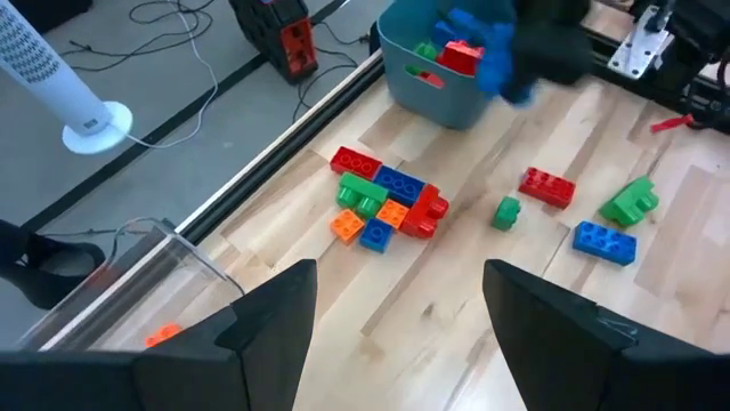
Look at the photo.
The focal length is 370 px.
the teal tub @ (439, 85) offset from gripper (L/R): 3.3 inches right.
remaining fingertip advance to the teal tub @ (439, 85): 17.0 inches.
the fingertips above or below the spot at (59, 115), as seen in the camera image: Below.
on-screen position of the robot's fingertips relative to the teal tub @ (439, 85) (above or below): Below.
